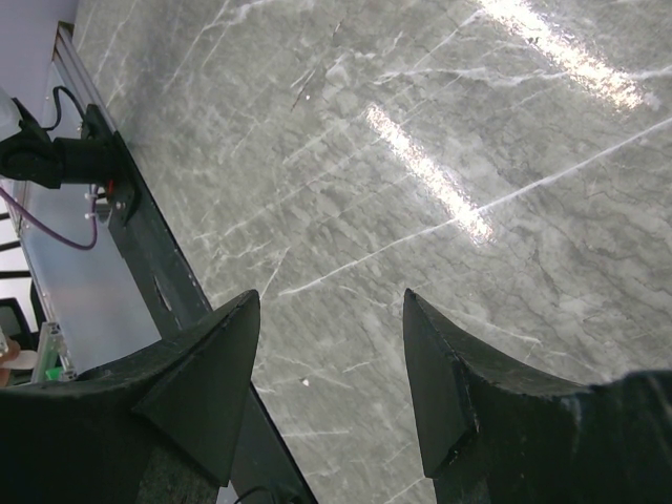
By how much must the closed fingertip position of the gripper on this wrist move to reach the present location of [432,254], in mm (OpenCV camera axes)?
(64, -15, 126)

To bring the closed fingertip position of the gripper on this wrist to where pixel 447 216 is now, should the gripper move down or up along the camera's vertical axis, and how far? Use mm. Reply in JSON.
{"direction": "up", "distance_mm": 40}

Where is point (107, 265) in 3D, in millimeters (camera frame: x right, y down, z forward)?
(-371, 24, 643)

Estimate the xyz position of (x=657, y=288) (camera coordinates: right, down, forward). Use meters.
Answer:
(0.152, 0.019, 0.197)

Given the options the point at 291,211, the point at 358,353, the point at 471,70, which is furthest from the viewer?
the point at 291,211

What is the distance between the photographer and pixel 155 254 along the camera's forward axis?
528 mm

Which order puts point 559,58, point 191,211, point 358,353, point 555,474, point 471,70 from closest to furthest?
point 555,474 < point 559,58 < point 471,70 < point 358,353 < point 191,211

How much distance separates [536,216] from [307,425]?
269 millimetres

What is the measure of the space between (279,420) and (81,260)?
53.7 centimetres

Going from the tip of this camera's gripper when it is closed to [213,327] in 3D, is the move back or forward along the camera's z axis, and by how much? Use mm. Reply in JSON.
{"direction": "back", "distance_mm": 43}

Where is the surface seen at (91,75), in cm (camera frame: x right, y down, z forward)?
(-38.4, -26.6, 62.2)

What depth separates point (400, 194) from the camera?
11.27 inches

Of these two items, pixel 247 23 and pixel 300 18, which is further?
pixel 247 23

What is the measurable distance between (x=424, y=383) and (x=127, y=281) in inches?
23.48

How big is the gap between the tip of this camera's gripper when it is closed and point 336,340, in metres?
0.199

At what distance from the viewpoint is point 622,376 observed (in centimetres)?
21.1

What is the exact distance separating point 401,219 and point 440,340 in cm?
19.7

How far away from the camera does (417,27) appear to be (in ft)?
0.871

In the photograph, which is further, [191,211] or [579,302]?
[191,211]

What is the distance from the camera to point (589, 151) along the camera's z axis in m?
0.210

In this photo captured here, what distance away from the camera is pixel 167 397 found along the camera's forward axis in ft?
0.241

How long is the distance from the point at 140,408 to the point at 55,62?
34.78 inches

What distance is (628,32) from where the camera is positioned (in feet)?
0.640

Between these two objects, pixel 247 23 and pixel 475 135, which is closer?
pixel 475 135

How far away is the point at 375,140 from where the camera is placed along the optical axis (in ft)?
0.969

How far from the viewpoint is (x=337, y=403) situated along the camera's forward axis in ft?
1.137

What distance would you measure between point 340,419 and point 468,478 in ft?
0.961
